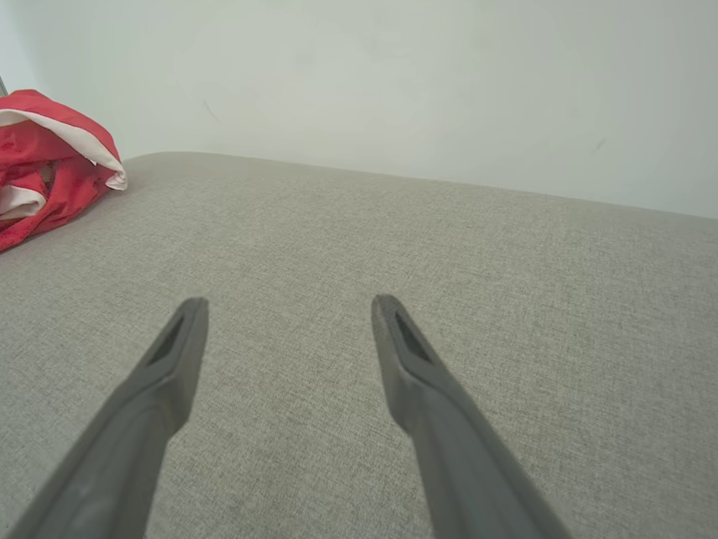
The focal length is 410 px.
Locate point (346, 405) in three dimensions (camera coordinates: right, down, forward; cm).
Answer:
(-0.5, 6.3, 18.9)

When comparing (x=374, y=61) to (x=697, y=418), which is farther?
(x=374, y=61)

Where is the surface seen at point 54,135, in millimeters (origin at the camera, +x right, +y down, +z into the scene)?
(-284, -128, 358)

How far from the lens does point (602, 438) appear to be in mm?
172

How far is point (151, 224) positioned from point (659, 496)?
37.0cm

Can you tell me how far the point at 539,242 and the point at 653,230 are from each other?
0.089 metres

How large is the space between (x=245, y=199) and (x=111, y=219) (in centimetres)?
12.7

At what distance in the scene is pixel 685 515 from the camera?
0.146 m

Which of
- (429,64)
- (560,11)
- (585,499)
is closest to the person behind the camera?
(585,499)

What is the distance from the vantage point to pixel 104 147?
39.2 cm

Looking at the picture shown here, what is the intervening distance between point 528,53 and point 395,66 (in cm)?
16.1

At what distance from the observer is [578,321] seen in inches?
9.01

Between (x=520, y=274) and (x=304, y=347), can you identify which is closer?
(x=304, y=347)

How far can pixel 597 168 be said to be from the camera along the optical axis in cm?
53.0

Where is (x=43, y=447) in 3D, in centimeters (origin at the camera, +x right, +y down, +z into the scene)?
(-15.6, 8.8, 17.8)

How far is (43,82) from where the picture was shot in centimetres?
91.6

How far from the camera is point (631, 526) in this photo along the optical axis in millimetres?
144

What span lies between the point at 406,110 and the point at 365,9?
0.447ft

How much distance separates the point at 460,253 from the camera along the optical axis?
0.287m

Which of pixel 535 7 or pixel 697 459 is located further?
pixel 535 7

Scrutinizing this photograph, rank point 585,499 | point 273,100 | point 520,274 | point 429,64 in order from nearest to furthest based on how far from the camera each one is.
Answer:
1. point 585,499
2. point 520,274
3. point 429,64
4. point 273,100

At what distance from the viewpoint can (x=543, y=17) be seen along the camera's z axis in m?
0.484

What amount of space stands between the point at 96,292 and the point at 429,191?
0.296 m
